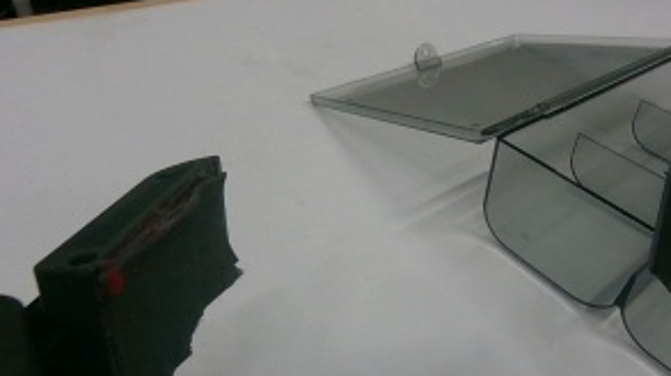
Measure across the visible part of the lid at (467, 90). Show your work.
Physical size ≈ 15.5 cm
Opposite edges: (326, 105), (634, 74)
Size in pixels = sqrt((634 - 326)^2 + (105 - 74)^2) = 310 px
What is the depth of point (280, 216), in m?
0.20
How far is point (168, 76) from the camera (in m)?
0.29
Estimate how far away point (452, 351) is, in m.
0.16
